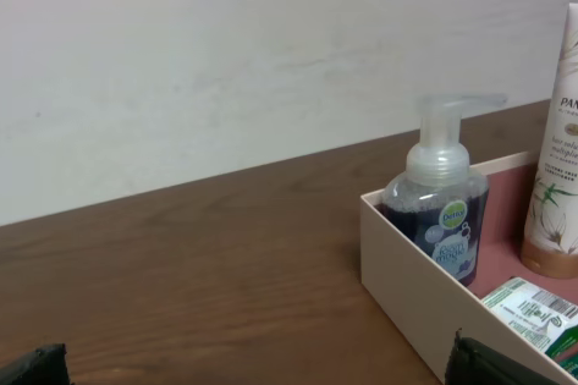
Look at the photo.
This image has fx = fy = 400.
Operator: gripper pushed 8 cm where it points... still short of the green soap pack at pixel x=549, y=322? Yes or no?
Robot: yes
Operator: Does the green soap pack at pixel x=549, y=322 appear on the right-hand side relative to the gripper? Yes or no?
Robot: yes
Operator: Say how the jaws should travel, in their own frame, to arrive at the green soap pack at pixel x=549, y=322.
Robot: 20.0 cm to the right; 10.4 cm down; 13.5 cm forward
